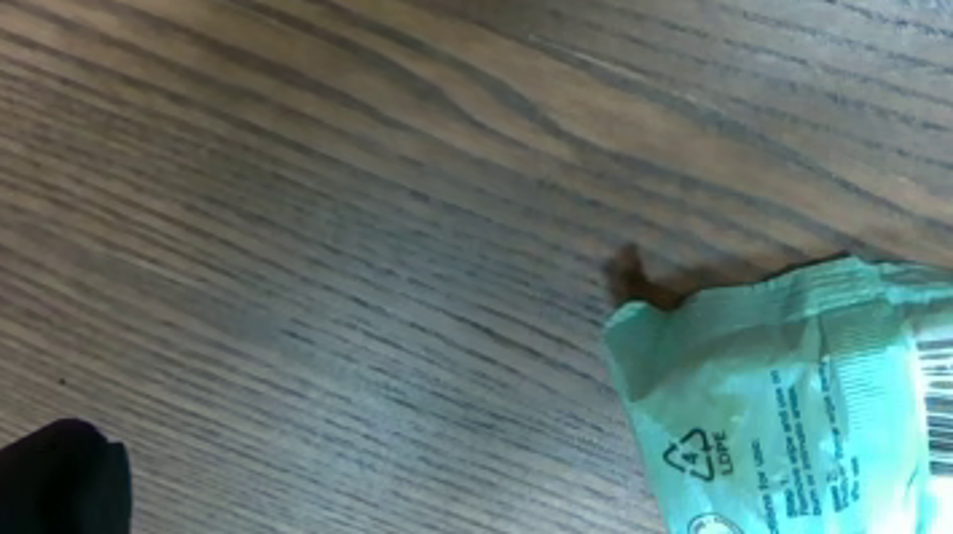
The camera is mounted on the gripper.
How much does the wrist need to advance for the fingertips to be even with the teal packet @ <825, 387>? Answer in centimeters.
Around 4.4 cm

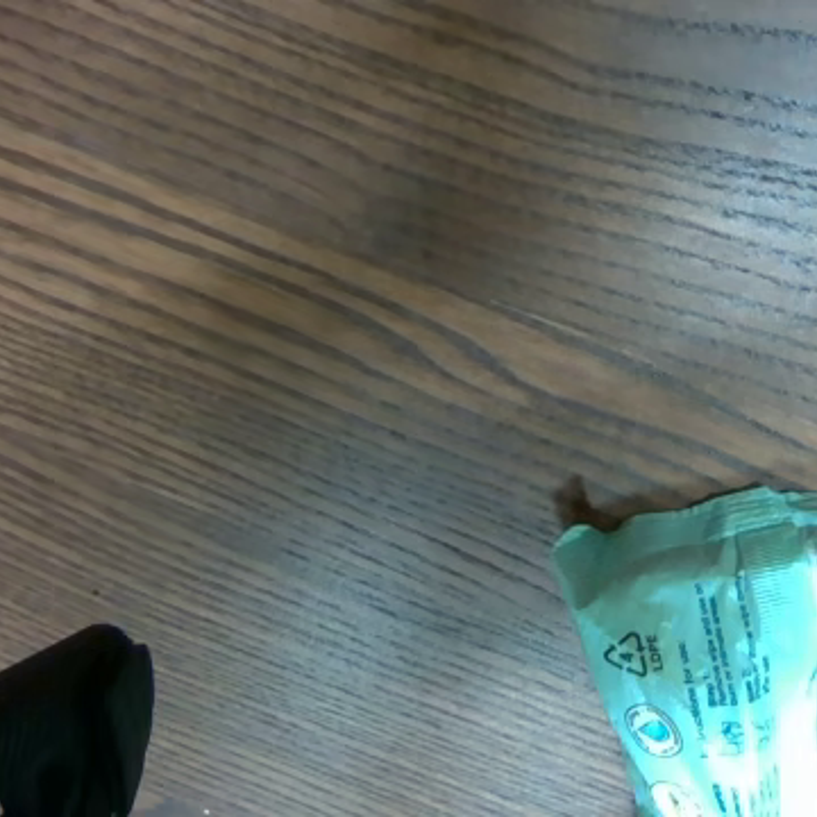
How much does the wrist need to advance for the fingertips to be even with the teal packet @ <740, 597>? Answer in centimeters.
Around 4.4 cm

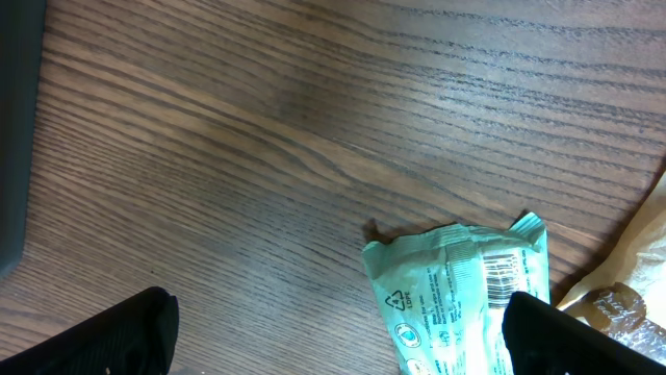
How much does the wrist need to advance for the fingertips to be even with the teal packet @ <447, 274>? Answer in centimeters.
Around 4.4 cm

